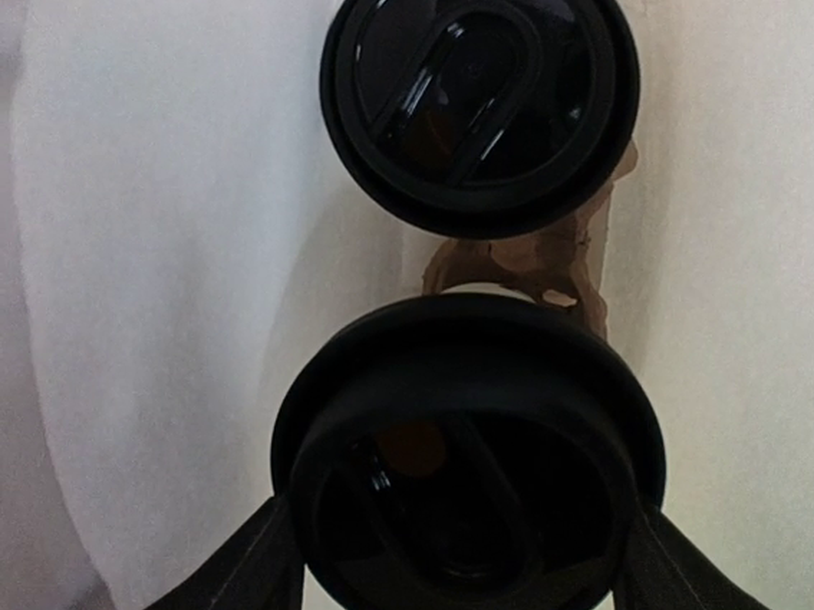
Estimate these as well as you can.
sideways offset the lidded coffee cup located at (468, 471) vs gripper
right: 0.2 centimeters
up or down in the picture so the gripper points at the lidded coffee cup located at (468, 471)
up
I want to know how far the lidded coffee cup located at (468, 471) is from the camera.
8.7 centimeters
